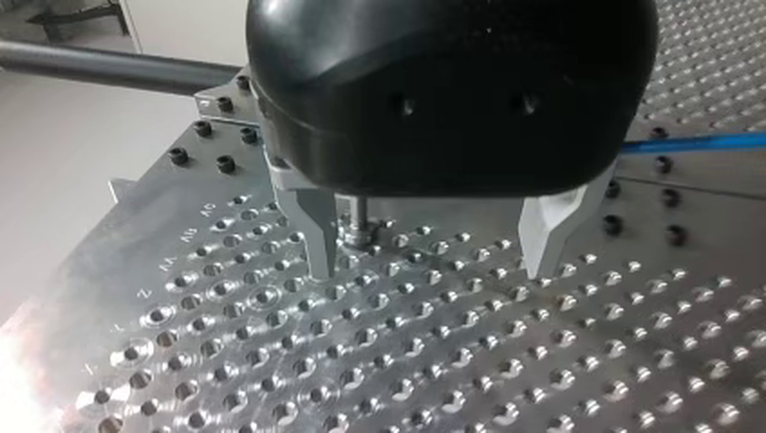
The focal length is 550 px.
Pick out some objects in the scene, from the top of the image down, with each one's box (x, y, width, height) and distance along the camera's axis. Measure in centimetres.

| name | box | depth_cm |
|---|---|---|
| black screw | [193, 121, 20, 16] | 33.7 |
| black screw | [240, 128, 18, 16] | 33.2 |
| black screw | [168, 148, 20, 18] | 31.5 |
| black screw | [217, 155, 18, 18] | 31.1 |
| black screw | [654, 155, 20, 20] | 31.3 |
| black screw | [605, 180, 16, 18] | 29.5 |
| black screw | [661, 189, 20, 18] | 29.2 |
| metal bolt | [343, 197, 31, 50] | 26.8 |
| black screw | [602, 215, 21, 21] | 27.4 |
| black screw | [665, 226, 23, 21] | 26.9 |

